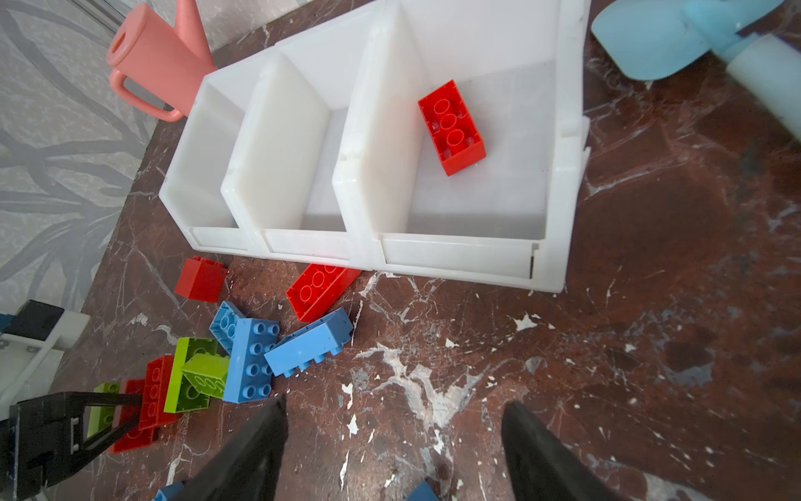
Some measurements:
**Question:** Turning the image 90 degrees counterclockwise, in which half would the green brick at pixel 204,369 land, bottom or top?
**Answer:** bottom

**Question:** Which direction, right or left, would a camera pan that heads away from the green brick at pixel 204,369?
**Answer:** right

